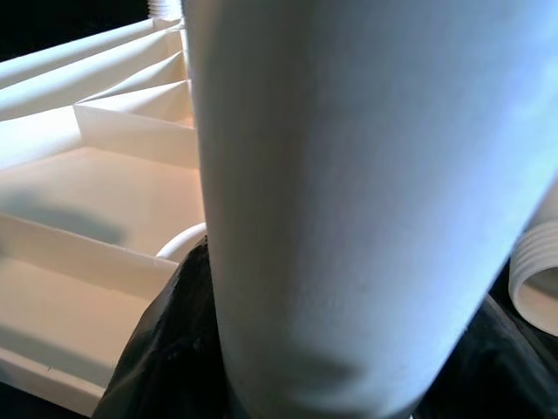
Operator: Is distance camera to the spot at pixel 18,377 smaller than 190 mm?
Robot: yes
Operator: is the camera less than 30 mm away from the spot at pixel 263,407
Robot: no
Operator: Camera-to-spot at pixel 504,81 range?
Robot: 40 mm
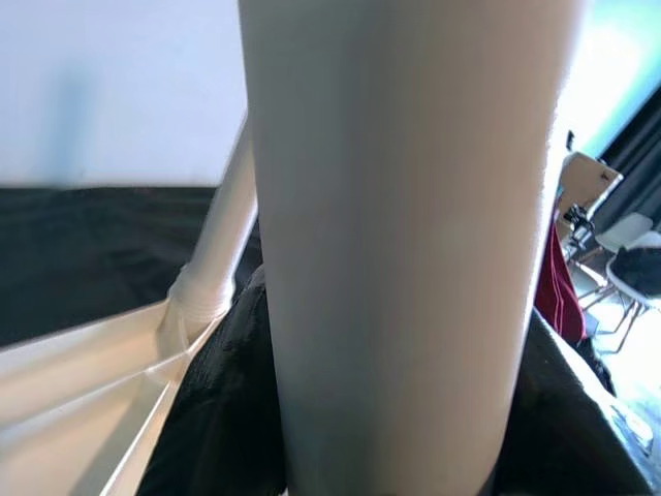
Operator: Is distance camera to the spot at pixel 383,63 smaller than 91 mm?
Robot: yes
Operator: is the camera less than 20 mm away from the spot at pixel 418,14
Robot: no
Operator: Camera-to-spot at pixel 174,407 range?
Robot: 60 mm
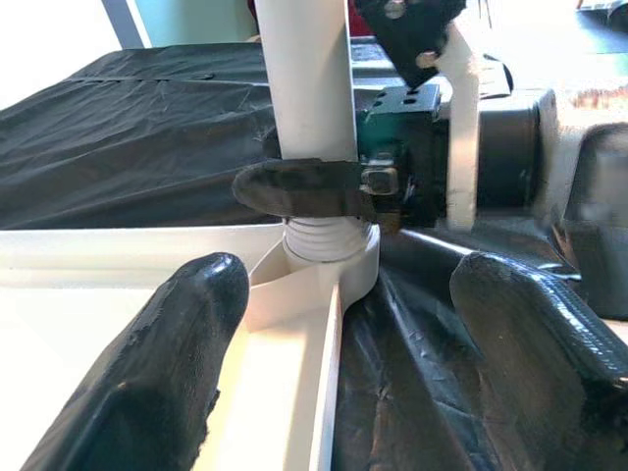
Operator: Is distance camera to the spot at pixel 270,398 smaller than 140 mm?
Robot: no
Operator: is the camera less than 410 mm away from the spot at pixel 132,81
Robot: no
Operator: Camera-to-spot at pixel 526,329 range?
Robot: 73 mm
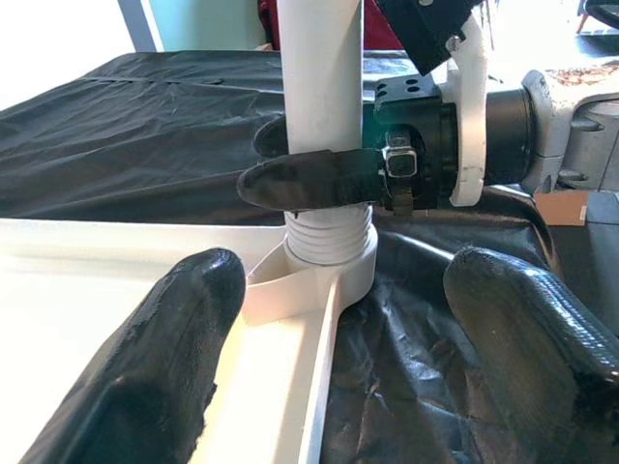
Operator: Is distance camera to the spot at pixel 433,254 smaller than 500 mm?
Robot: yes
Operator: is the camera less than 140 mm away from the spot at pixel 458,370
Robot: no
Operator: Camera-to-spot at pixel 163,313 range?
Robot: 68 mm
